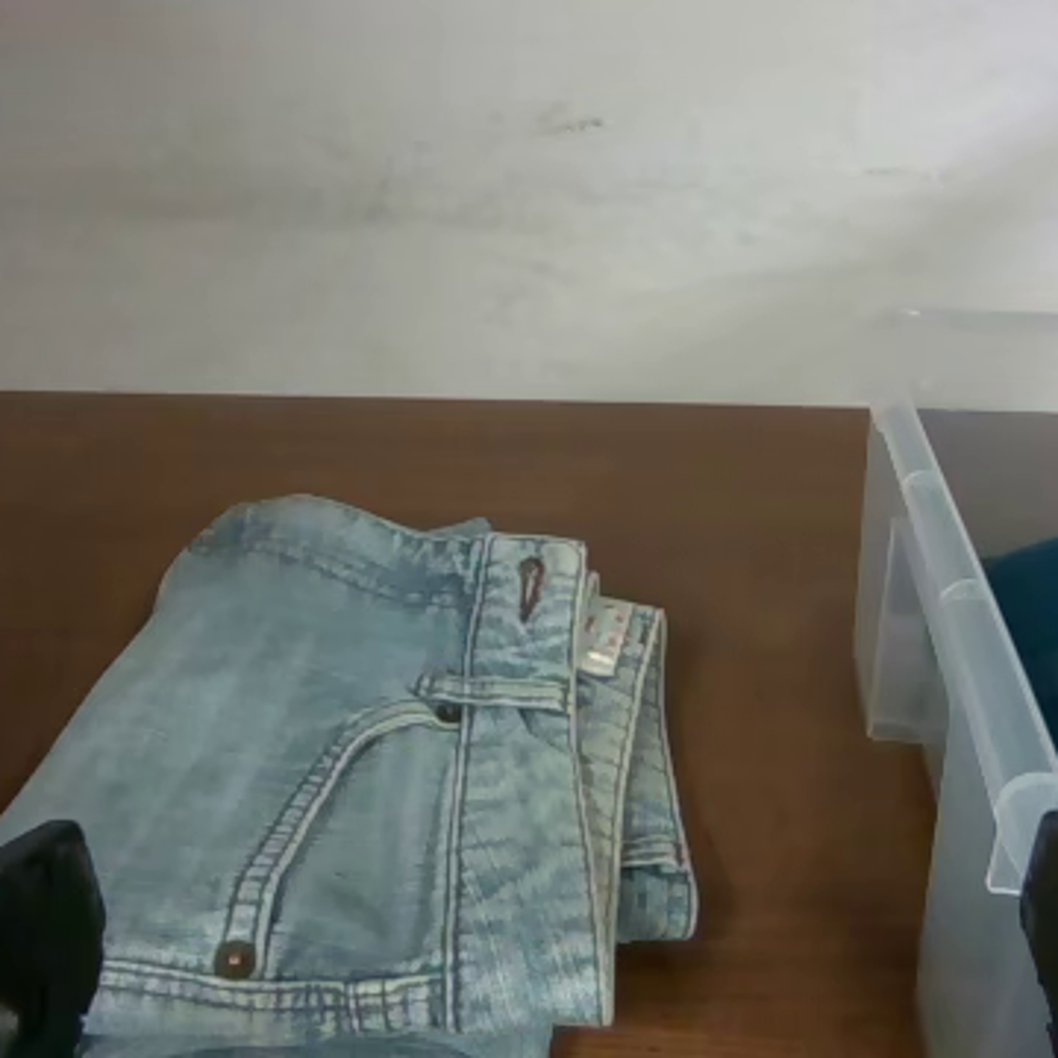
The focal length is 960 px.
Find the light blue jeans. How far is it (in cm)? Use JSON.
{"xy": [348, 768], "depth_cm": 29.7}
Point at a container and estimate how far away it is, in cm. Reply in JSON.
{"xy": [988, 480], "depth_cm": 37.4}
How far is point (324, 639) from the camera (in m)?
0.341
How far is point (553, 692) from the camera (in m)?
0.328
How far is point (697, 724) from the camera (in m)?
0.364
